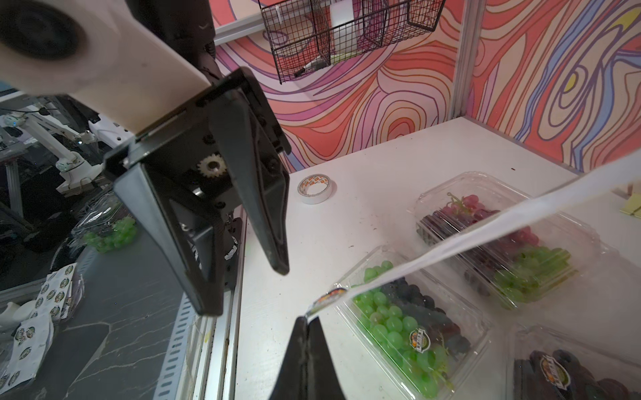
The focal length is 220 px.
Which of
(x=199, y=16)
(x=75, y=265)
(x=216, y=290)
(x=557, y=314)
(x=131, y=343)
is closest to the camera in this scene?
(x=216, y=290)

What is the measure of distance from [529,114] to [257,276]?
28.76 inches

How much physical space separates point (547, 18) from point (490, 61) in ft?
0.46

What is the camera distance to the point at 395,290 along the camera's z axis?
12.91 inches

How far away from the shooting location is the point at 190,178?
14.2 centimetres

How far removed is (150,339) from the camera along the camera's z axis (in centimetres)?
41.4

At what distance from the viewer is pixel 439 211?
401mm

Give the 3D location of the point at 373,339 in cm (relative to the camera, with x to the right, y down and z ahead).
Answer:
(8.0, 16.3, 28.0)

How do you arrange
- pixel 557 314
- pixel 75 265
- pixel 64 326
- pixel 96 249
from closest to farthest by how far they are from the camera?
pixel 557 314, pixel 64 326, pixel 75 265, pixel 96 249

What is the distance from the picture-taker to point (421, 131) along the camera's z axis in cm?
70.8

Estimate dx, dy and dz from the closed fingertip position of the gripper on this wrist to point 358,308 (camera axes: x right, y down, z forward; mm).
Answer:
(70, 96, 228)

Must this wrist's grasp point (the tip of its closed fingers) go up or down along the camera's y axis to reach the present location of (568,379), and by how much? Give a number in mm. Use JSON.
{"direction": "down", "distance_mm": 106}

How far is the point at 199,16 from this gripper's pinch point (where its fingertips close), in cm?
19.8

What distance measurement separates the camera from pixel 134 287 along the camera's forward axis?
0.52 metres

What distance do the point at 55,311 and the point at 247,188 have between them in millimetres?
676

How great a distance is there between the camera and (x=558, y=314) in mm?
300

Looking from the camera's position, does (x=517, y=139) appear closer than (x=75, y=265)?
No

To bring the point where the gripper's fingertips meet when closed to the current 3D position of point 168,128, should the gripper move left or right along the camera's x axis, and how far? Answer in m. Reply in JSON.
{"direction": "left", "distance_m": 0.078}

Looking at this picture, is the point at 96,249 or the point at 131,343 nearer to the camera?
the point at 131,343

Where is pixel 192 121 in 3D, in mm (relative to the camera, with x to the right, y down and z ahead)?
(-64, -40, 122)

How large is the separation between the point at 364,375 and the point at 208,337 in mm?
266

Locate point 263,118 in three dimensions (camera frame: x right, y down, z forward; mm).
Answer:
(-29, -49, 145)

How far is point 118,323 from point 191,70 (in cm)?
55.6

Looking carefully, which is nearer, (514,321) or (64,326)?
(514,321)

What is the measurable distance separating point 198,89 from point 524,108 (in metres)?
0.75

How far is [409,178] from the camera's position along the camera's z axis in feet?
1.85

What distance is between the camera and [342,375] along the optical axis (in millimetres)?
310
